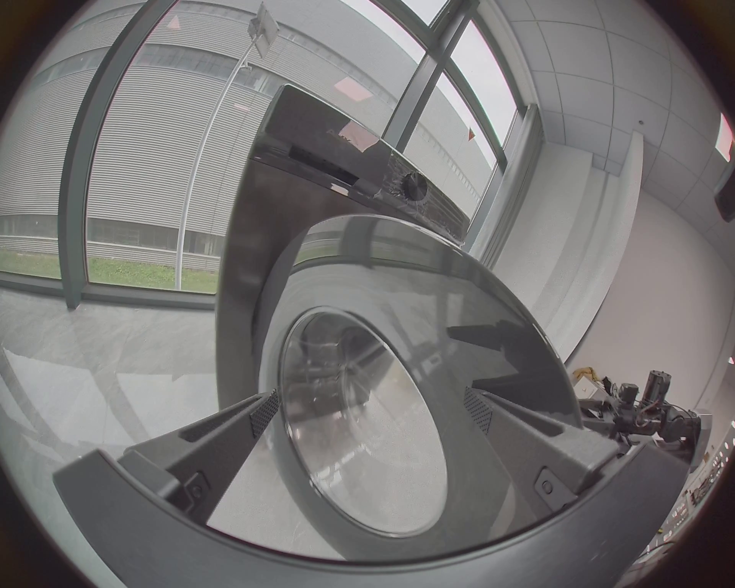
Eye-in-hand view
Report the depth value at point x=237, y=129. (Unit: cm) 61.0 cm
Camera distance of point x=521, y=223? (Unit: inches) 79.1 in
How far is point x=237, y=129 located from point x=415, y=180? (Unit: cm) 85.4 cm
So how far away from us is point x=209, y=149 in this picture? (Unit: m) 0.589 m
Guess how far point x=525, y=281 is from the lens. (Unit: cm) 200.1 cm
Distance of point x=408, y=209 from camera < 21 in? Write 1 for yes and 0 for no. 1
